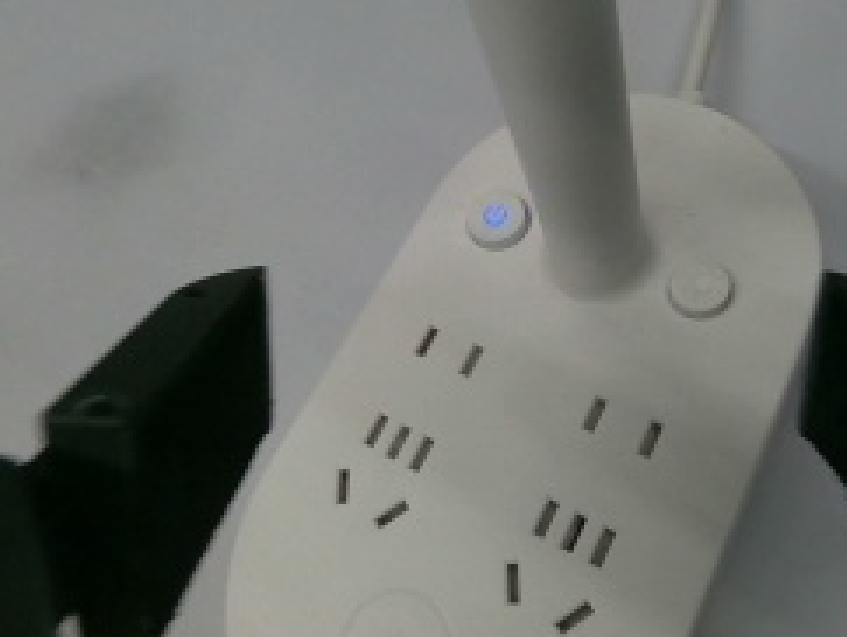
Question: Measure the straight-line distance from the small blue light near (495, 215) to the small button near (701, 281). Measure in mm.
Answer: My estimate is 54 millimeters.

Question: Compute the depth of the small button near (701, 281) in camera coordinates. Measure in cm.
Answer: Roughly 17.2 centimeters from the viewpoint.

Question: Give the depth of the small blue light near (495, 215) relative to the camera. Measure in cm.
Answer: Roughly 19.7 centimeters from the viewpoint.

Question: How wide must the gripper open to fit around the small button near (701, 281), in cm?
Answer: Looks like 1.4 centimeters.

